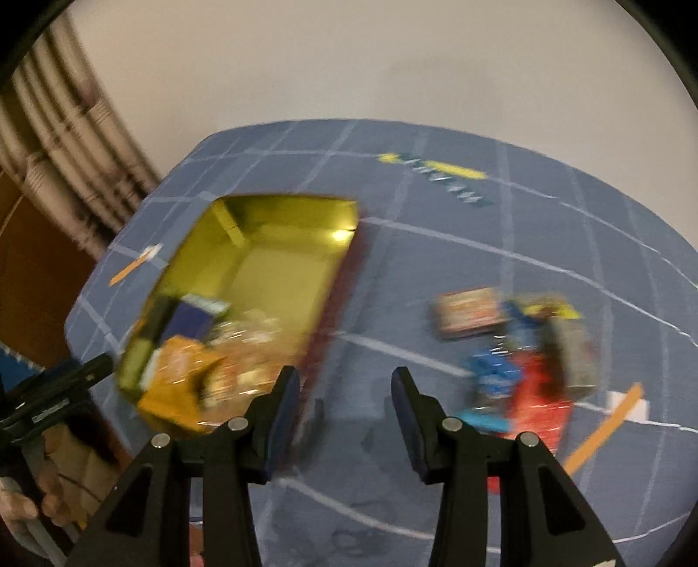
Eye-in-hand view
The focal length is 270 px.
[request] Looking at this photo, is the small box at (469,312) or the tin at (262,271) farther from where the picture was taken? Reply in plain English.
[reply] Of the pair the small box at (469,312) and the tin at (262,271), the one farther out is the tin.
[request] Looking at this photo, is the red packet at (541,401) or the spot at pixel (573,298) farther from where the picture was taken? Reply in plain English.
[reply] Of the pair the red packet at (541,401) and the spot at pixel (573,298), the one farther out is the spot at pixel (573,298).
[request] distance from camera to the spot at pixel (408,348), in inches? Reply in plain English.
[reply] The spot at pixel (408,348) appears at a camera distance of 7.9 in.
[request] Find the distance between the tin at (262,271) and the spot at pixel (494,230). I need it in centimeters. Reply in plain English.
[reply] distance from the tin at (262,271) to the spot at pixel (494,230) is roughly 24.4 cm
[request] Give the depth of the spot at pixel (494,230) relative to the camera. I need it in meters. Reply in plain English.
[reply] The camera is separated from the spot at pixel (494,230) by 0.239 m.
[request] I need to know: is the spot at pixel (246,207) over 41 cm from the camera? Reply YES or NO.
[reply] NO
